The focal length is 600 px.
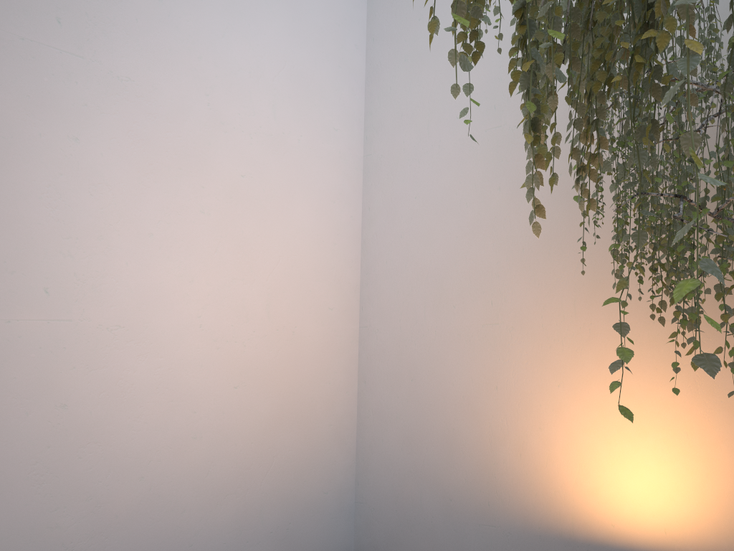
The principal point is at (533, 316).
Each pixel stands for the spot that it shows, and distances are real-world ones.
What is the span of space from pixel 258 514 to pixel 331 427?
19.5 inches

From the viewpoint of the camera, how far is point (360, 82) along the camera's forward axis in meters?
3.09

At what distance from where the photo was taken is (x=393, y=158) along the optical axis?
299 cm

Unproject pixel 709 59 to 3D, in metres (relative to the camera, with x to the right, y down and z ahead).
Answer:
(0.42, -0.64, 1.51)

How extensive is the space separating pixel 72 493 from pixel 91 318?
0.58m

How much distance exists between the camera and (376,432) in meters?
2.97

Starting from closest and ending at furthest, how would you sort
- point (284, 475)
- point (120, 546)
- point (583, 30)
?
1. point (583, 30)
2. point (120, 546)
3. point (284, 475)

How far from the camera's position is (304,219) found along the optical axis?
2.78 meters

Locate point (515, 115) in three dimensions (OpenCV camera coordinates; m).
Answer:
(-0.11, -0.88, 2.65)

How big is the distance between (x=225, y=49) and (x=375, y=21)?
34.9 inches

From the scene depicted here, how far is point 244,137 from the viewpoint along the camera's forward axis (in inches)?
99.2

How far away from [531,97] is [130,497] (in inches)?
82.5

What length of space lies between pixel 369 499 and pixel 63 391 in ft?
4.65

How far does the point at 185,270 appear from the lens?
2.30m

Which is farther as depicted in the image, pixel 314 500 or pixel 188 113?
pixel 314 500

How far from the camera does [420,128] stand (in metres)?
2.91

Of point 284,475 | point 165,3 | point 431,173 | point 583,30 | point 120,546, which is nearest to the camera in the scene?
point 583,30

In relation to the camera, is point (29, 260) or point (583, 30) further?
point (29, 260)

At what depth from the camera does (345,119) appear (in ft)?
9.85

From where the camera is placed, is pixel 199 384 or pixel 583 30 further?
pixel 199 384

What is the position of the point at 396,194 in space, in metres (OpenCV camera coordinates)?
(-0.70, -0.60, 2.97)

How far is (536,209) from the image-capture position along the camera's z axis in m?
0.93
